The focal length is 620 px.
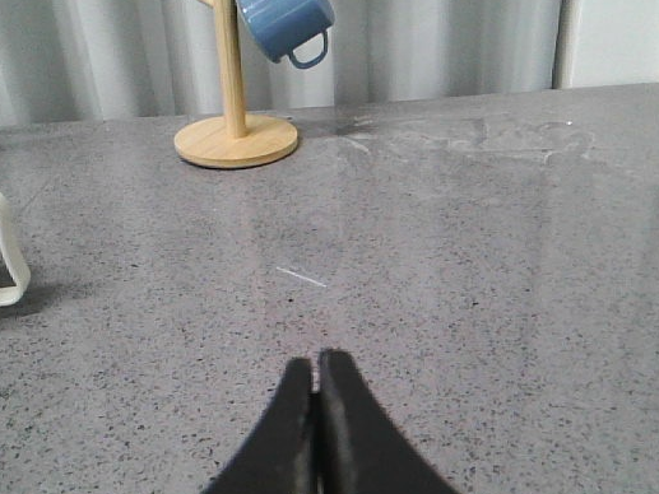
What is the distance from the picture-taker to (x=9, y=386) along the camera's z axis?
0.331 m

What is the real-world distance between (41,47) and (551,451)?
0.710 m

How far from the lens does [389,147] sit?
62.2 cm

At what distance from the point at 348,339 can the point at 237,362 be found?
0.205ft

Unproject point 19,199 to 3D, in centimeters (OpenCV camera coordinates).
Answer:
(-27.4, -4.2, 55.3)

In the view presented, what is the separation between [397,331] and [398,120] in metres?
0.392

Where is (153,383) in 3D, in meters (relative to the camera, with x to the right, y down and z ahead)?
(-0.091, 0.071, 0.326)

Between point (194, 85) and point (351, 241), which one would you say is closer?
point (351, 241)

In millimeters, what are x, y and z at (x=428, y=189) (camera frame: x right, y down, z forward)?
(84, -49, 527)

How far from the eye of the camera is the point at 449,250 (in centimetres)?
43.3

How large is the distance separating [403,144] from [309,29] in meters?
0.147

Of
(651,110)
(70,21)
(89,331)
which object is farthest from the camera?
(70,21)

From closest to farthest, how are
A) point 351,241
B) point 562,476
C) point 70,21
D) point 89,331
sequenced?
1. point 562,476
2. point 89,331
3. point 351,241
4. point 70,21

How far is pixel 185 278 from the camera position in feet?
1.374

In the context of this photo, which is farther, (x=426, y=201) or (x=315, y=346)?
(x=426, y=201)

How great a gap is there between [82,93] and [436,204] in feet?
1.622

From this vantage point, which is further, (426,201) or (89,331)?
(426,201)

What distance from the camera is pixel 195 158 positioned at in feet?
1.948

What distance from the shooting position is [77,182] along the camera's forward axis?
0.579 meters

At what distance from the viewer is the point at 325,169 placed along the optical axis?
0.576 m

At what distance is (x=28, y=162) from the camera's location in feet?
2.080

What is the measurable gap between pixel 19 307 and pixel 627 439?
350mm

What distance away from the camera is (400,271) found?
411mm
